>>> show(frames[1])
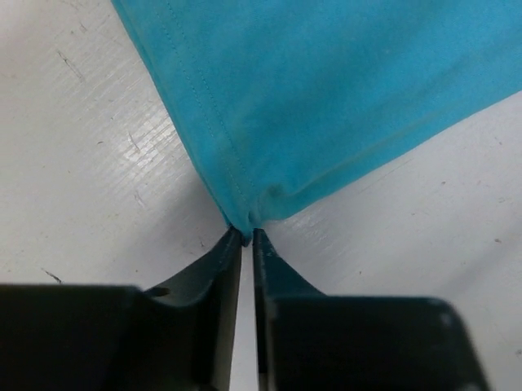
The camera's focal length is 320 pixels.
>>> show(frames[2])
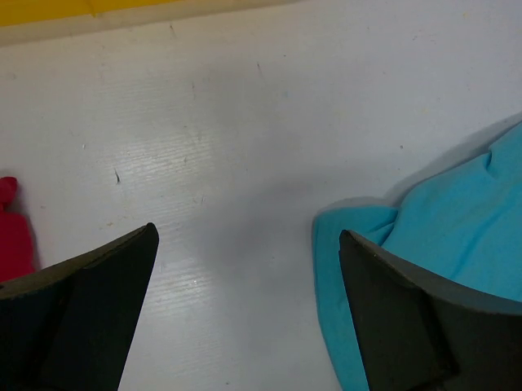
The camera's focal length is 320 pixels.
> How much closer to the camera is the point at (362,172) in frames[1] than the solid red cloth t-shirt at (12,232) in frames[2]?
9.8 centimetres
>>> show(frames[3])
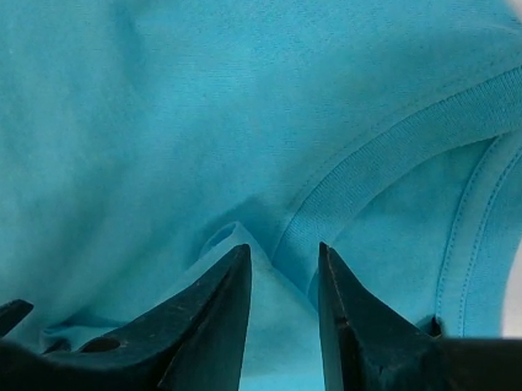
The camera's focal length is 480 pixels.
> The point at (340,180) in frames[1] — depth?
~16.2 centimetres
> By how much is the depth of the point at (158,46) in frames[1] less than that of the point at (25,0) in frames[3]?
2.2 centimetres
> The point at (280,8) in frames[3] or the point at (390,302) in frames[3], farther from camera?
the point at (390,302) in frames[3]
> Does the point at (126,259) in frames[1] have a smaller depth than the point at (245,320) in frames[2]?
yes
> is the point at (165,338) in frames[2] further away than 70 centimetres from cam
no
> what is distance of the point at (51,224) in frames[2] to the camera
~28.2 centimetres
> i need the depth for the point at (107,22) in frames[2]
~27.9 centimetres
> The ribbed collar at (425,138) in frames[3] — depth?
~14.3 centimetres
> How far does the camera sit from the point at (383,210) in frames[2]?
~30.7 centimetres
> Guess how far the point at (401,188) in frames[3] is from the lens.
~15.5 centimetres
